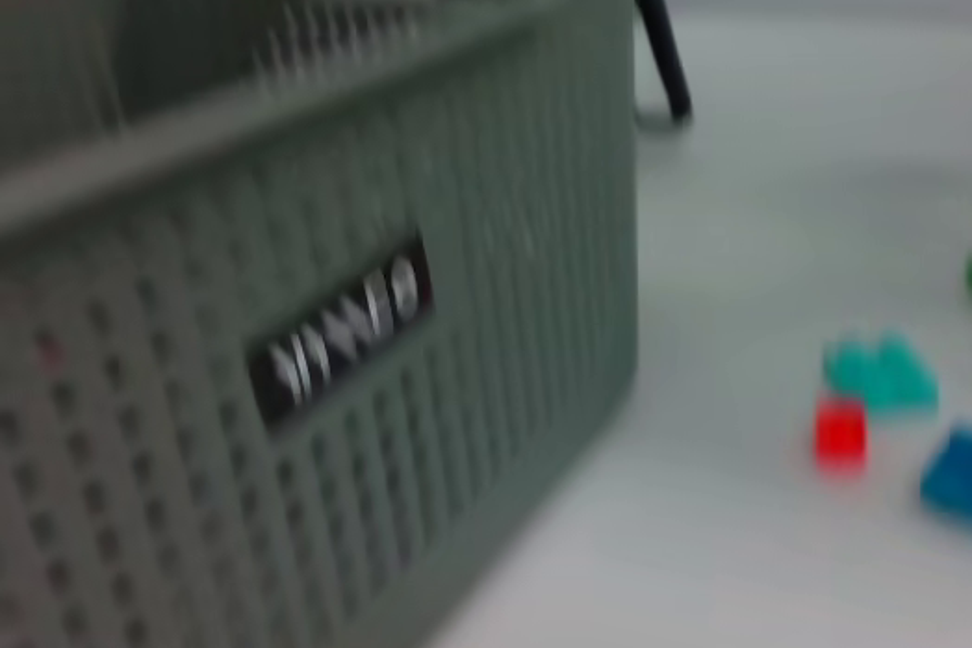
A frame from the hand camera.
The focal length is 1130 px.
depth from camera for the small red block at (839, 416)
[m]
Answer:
Close to 0.372 m.
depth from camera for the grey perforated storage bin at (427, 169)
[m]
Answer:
Close to 0.270 m.
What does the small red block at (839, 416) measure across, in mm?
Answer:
It's about 16 mm across.
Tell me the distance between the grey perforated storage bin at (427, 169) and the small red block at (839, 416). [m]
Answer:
approx 0.174 m
